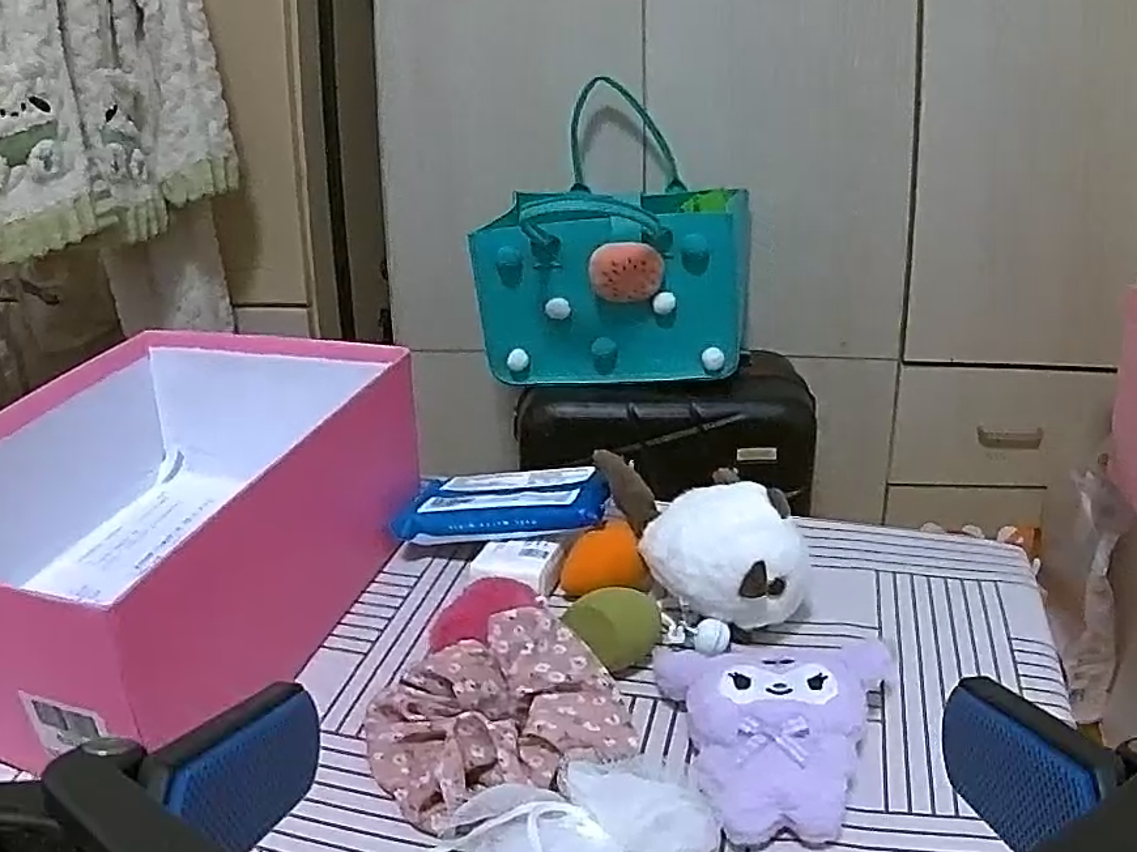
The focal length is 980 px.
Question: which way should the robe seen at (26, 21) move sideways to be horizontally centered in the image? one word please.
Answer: right

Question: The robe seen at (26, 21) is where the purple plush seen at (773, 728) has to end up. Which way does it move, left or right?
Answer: left

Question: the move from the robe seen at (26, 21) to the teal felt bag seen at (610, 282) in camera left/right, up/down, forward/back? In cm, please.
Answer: 67.8cm right, 32.0cm down and 14.4cm forward

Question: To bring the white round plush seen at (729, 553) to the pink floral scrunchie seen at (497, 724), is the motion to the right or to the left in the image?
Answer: left

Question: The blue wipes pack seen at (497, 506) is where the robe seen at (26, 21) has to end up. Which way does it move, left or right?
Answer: right

